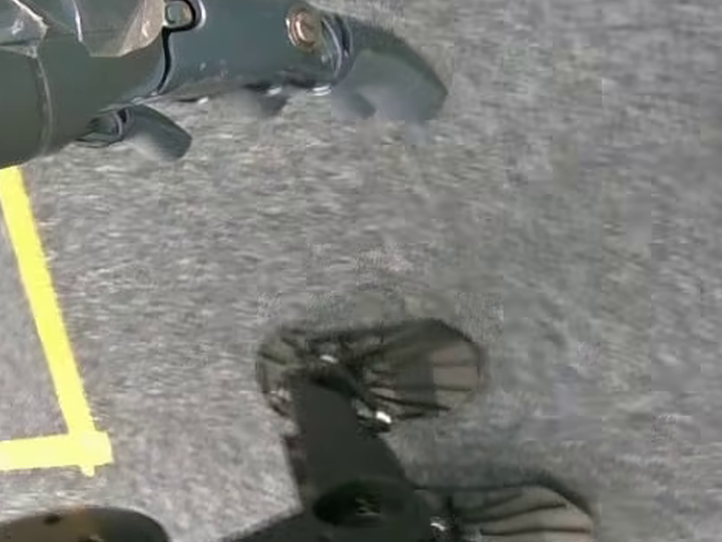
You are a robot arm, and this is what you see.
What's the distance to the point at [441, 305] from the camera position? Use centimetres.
Roughly 19 cm.
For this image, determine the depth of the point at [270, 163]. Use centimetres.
Roughly 20 cm.
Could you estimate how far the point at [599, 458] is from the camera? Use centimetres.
Roughly 18 cm.
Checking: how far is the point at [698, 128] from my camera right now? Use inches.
Roughly 6 in.
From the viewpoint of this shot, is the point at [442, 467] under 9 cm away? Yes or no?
No.
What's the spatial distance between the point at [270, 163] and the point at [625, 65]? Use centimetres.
Roughly 10 cm.
